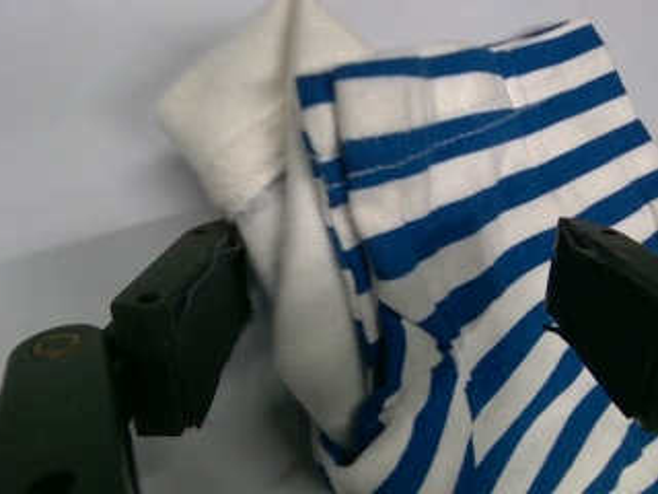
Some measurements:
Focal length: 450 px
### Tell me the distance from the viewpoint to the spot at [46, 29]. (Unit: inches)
3.8 inches

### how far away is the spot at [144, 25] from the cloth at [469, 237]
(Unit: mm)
90 millimeters

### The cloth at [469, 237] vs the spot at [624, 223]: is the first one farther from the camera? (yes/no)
no

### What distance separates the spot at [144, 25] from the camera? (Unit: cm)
10.5 centimeters

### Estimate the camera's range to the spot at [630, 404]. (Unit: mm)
69 millimeters

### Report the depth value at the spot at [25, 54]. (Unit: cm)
9.6 centimeters

